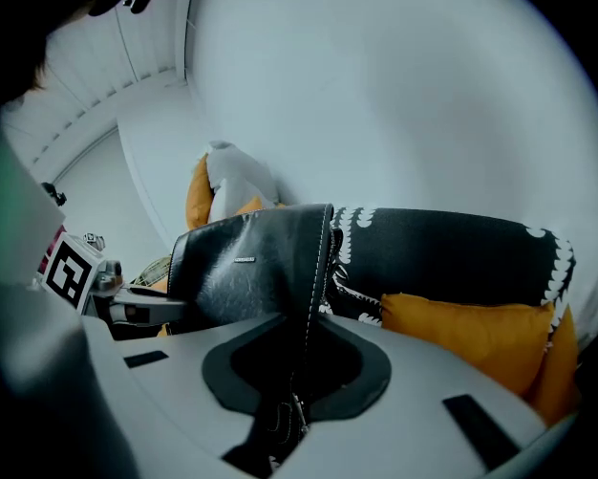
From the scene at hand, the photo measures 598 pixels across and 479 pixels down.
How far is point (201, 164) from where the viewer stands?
20.89 inches

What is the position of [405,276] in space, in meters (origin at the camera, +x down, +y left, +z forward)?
(0.088, -0.251, 0.291)

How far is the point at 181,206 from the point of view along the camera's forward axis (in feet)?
4.188

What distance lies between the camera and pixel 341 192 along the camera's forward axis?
443 millimetres

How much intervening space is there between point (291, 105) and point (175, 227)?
164.4 cm

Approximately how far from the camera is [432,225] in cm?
24.1

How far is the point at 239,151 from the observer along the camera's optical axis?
53.0cm

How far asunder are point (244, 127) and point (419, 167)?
869mm

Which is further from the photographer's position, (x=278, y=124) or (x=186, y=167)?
(x=186, y=167)

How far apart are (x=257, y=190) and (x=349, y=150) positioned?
1.141 ft

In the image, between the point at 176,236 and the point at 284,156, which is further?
the point at 176,236

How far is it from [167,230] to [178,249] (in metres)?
1.711

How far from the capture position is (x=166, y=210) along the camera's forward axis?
123.9 cm

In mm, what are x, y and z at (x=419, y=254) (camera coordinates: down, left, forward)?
(34, -266, 263)

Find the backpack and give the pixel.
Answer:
(248, 268)

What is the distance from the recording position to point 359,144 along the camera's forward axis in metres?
0.314

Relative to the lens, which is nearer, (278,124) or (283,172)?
(278,124)

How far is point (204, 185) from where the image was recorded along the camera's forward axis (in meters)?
0.485
